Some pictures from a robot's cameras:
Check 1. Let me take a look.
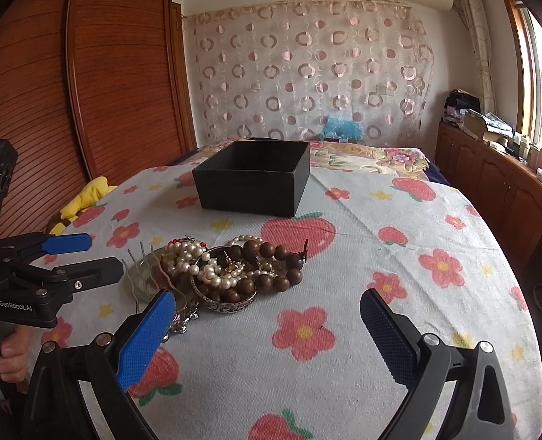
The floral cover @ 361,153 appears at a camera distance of 124.7 centimetres.
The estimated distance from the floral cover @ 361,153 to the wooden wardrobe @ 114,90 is 138.0 centimetres.
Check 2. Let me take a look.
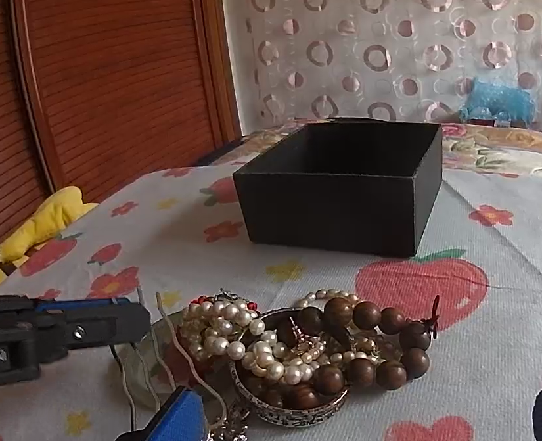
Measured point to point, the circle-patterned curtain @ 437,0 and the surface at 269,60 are 100.9 centimetres apart.
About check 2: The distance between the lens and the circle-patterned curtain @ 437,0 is 171.8 centimetres.
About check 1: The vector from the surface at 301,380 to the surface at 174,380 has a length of 8.5 centimetres.
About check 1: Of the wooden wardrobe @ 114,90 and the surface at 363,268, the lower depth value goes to the surface at 363,268.
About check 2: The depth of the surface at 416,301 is 21.3 centimetres.
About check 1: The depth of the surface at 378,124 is 179.7 centimetres.
